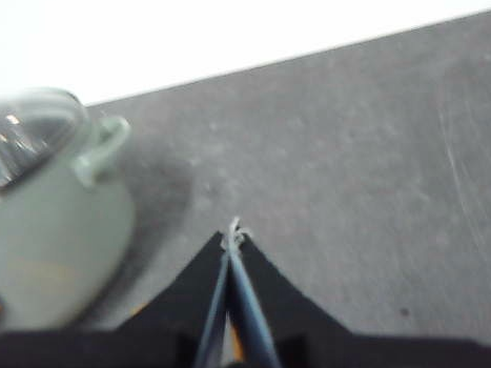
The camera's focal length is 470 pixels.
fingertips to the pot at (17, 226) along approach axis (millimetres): 164
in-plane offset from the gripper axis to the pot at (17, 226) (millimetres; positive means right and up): [-145, -91]
